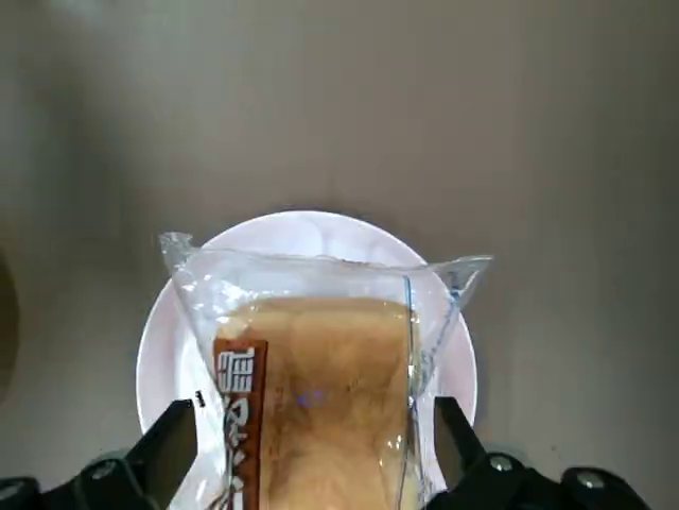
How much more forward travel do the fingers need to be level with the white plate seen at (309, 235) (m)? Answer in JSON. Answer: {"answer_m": 0.09}
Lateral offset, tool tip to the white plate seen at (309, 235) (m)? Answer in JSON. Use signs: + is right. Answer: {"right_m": -0.01}
